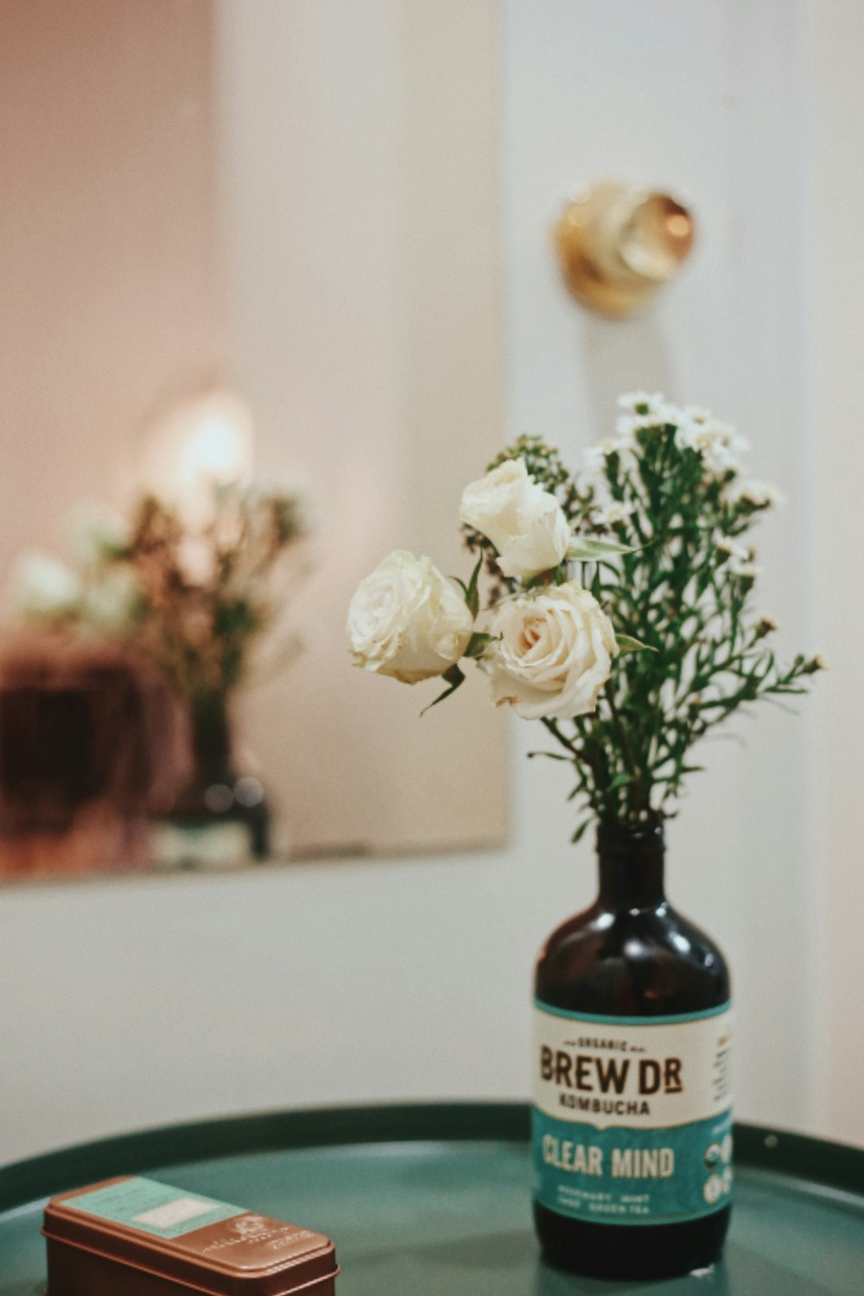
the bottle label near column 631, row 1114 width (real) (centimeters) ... 7
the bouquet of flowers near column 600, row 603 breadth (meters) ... 0.15
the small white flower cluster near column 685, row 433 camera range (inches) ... 30
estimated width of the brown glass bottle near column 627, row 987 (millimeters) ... 71
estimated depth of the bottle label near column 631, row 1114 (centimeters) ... 75
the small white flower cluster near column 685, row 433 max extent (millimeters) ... 67
